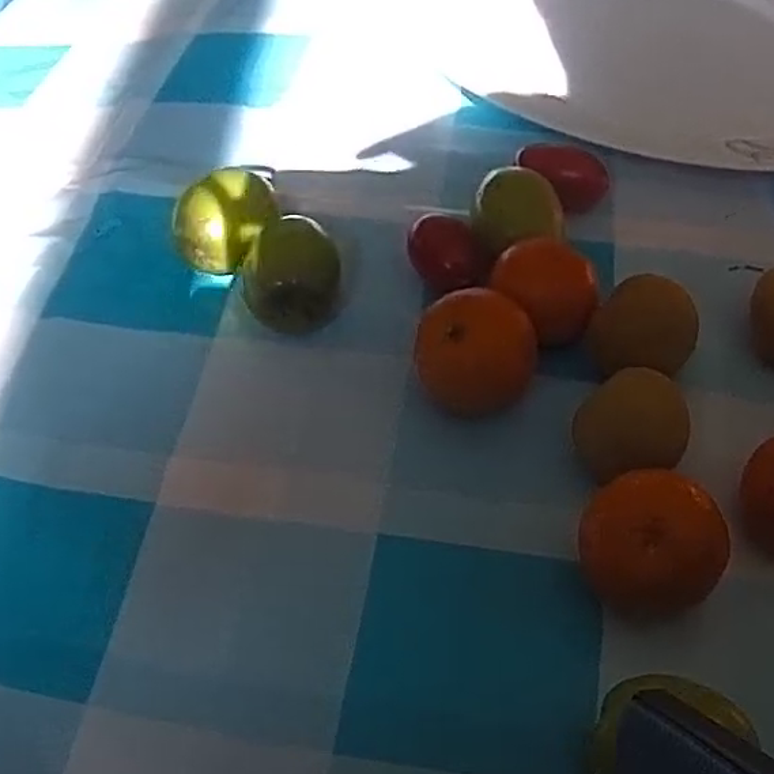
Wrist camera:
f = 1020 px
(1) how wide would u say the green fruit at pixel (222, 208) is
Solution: 2.5 cm
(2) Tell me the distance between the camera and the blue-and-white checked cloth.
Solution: 23.0 cm
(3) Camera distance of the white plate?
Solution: 37.4 cm
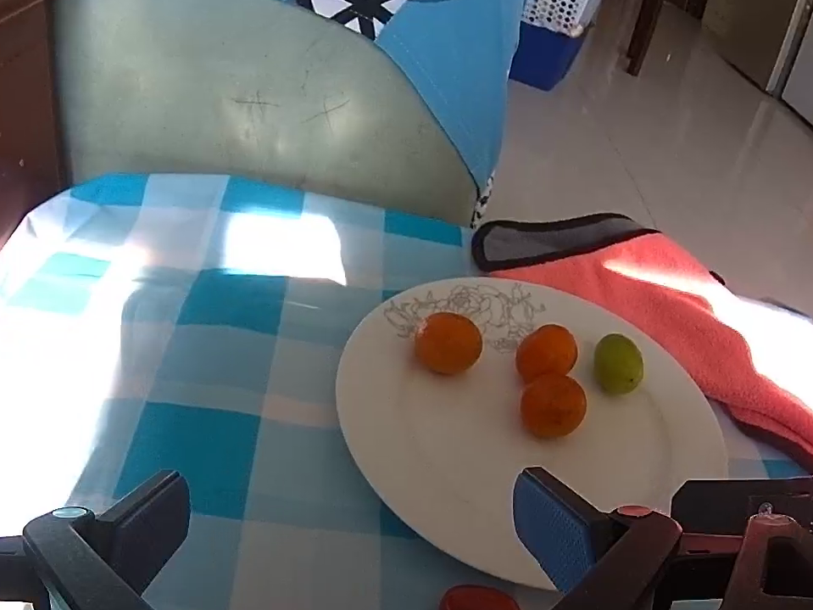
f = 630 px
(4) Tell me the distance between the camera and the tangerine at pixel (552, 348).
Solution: 31.6 cm
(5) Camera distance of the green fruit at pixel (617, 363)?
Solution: 31.8 cm
